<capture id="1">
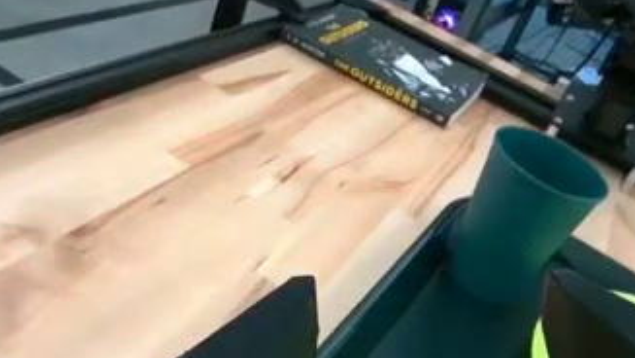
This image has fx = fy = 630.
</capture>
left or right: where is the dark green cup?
right

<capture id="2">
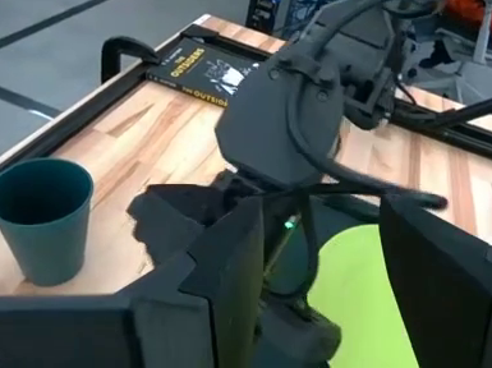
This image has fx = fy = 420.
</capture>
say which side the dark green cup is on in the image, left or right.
left

